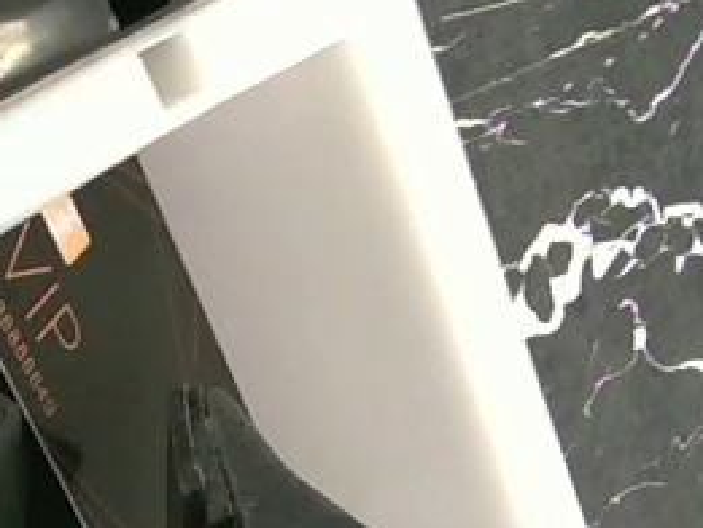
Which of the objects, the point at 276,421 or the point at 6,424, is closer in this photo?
the point at 6,424

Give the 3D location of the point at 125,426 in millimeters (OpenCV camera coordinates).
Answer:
(-36, 26, 164)

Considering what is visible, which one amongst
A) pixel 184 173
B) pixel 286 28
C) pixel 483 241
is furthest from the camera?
pixel 184 173

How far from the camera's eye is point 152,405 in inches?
6.56

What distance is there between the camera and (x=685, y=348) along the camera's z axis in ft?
1.03

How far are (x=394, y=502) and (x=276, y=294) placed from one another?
0.04m

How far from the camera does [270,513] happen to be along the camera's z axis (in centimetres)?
9.4

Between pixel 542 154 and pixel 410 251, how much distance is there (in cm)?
14.3

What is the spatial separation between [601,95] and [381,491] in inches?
5.93

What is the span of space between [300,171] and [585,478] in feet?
0.58

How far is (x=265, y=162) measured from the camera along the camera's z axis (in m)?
0.15

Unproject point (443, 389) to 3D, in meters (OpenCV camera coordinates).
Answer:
(0.012, 0.017, 0.144)

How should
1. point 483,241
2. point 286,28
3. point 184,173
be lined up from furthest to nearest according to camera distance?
point 184,173 > point 483,241 > point 286,28

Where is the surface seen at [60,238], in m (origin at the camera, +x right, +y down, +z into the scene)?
(-0.044, -0.004, 0.156)

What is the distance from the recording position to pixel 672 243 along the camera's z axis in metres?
0.31

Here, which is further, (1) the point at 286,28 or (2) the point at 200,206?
(2) the point at 200,206

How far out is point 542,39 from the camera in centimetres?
26.8

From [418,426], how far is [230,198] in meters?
0.04

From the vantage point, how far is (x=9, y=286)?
15.4cm

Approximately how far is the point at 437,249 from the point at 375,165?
0.043 feet

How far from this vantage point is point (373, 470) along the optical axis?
6.59 inches

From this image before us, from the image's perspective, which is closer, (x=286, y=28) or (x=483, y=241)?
(x=286, y=28)

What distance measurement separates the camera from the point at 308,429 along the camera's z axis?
0.577ft
